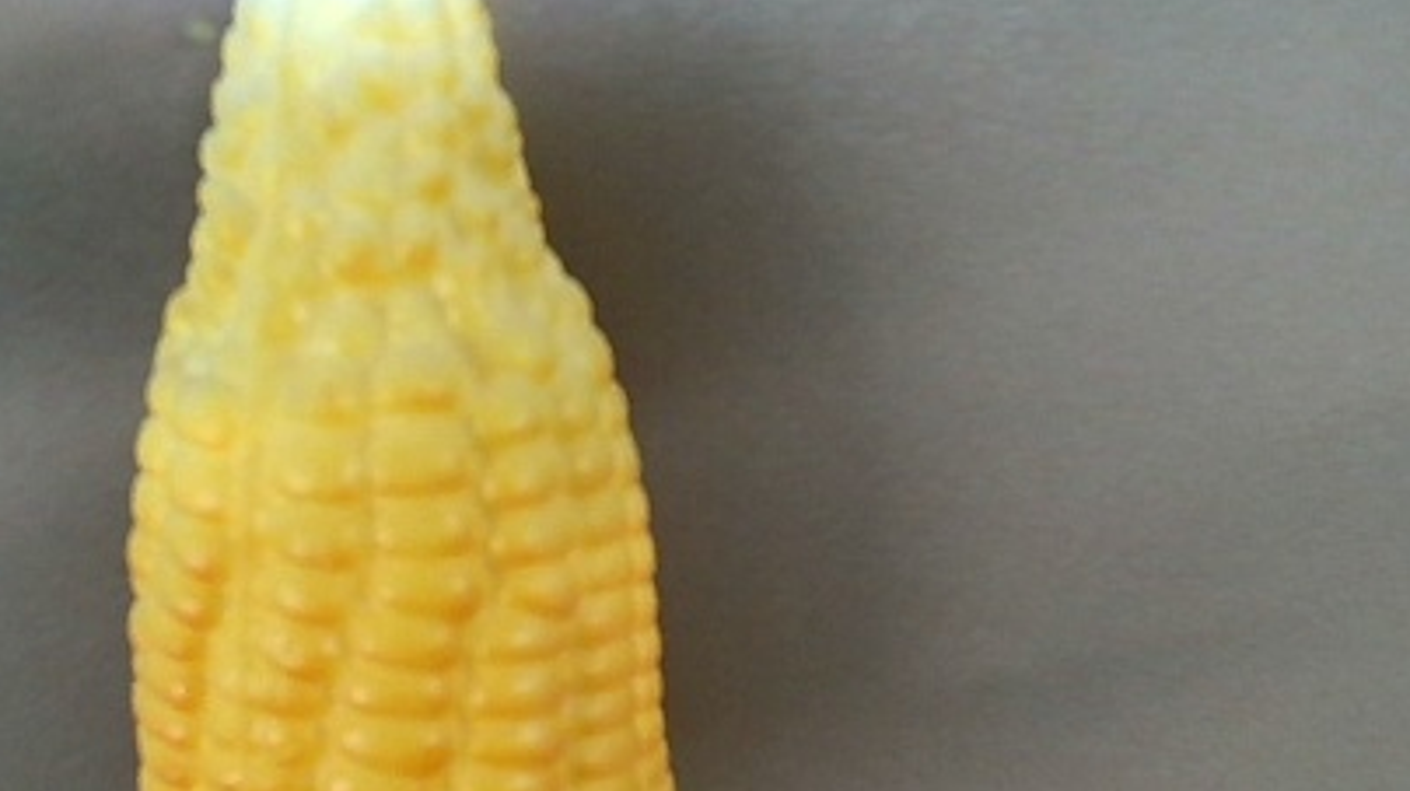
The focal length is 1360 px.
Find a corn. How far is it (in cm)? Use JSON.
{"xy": [407, 789], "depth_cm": 9.9}
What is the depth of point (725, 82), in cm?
12.1
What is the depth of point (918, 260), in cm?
12.6
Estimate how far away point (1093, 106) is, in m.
0.121
